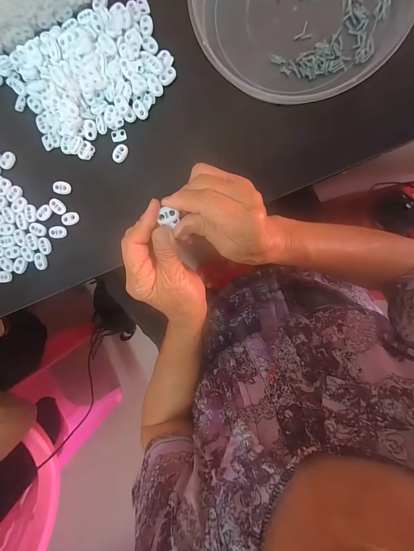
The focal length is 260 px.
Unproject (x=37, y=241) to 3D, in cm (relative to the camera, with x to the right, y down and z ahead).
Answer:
(-22.2, -4.5, 34.2)

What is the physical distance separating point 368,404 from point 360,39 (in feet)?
1.25

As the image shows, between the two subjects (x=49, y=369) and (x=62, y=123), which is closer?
(x=62, y=123)

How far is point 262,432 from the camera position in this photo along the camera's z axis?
0.707ft

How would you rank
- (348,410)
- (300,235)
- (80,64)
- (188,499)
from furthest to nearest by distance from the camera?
1. (80,64)
2. (300,235)
3. (188,499)
4. (348,410)

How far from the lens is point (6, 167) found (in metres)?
0.34

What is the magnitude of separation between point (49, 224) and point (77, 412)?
0.79 meters

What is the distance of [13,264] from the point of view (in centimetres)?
34.6

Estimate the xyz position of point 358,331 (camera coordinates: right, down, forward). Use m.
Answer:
(0.151, 0.055, 0.259)

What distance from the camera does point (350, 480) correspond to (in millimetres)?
161

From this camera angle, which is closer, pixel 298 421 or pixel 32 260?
pixel 298 421

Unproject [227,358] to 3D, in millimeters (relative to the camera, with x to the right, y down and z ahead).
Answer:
(24, 100, 312)

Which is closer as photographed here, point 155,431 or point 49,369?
point 155,431

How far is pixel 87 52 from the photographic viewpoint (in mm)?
304

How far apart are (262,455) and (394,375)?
0.12m

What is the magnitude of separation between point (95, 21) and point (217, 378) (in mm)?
445

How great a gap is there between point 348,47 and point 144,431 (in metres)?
0.53

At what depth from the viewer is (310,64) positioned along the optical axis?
0.30 m

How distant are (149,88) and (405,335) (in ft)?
1.26

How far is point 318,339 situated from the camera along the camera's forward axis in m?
0.26

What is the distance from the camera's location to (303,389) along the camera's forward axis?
232 millimetres

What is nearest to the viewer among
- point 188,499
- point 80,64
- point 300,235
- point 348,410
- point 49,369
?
point 348,410

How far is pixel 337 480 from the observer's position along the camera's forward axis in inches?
6.47
